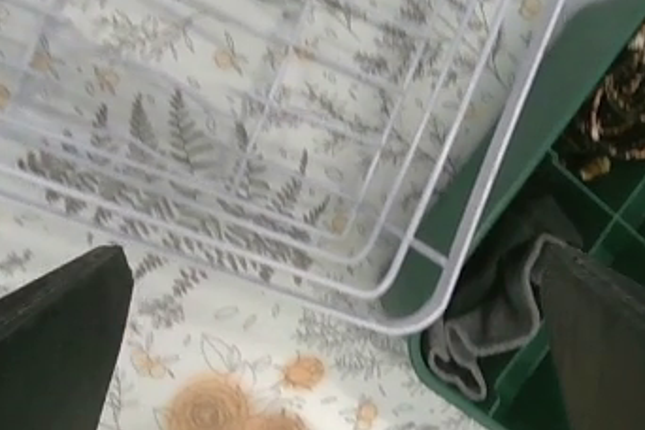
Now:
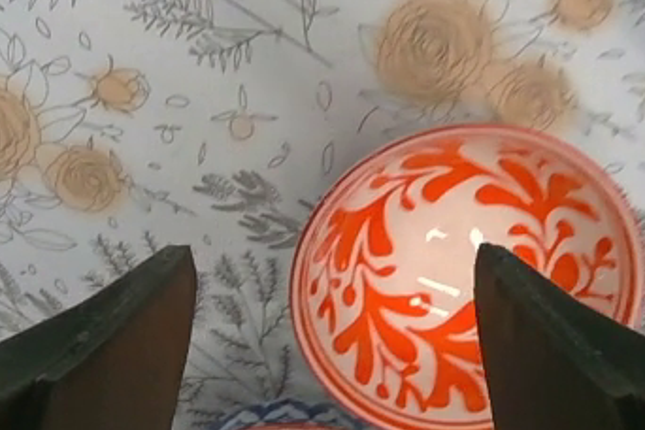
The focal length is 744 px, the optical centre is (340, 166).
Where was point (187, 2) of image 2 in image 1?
hidden
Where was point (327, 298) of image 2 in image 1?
out of view
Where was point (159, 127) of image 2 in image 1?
out of view
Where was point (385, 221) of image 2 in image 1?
out of view
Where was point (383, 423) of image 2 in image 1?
out of view
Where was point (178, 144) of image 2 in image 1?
out of view
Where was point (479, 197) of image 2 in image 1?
out of view
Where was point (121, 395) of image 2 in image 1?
on the gripper
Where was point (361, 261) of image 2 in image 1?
out of view
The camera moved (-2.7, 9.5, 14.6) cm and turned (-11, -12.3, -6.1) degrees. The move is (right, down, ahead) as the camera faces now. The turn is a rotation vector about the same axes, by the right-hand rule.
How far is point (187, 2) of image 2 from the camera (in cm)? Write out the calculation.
In image 1: hidden, so can't triangulate
Depth by eye ≈ 26.7 cm
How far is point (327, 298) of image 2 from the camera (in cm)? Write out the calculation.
In image 1: out of view, so can't triangulate
Depth by eye ≈ 26.1 cm
